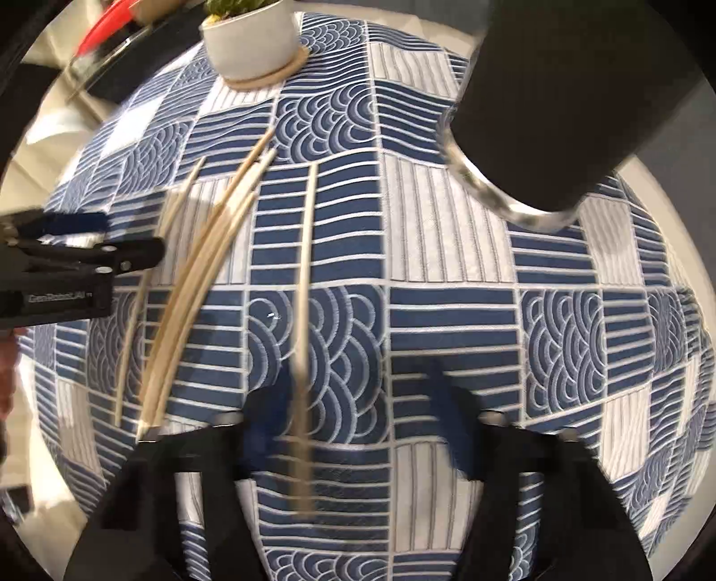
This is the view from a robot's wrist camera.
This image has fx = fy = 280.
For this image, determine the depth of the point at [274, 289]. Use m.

0.132 m.

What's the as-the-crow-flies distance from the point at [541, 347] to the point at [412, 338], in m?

0.076 m.

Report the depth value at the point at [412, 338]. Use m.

0.127 m.

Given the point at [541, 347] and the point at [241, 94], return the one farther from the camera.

The point at [241, 94].

